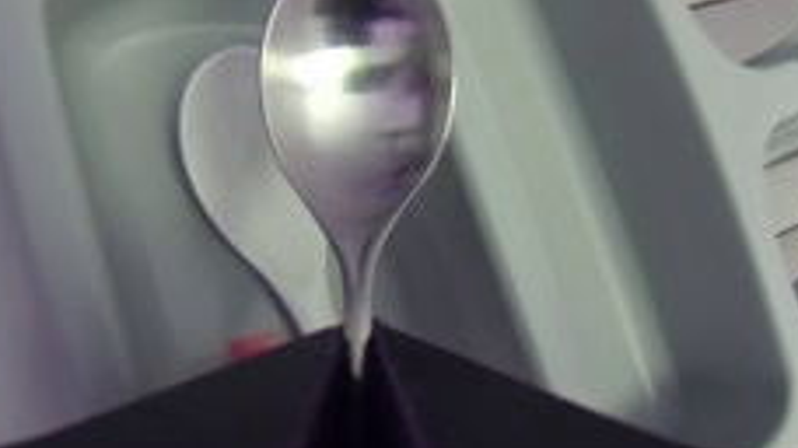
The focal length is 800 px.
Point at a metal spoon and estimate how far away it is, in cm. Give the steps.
Location: (355, 57)
Edge pixels: (283, 165), (443, 150)
Apparent size = √((443 − 283)² + (165 − 150)²) = 161 px
Physical size ≈ 2.0 cm
Distance = focal length × physical size / apparent size = 800 × 2.0 / 161 = 9.9 cm
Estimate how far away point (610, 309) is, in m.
0.160
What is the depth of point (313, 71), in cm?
10.1
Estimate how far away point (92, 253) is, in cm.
10.9
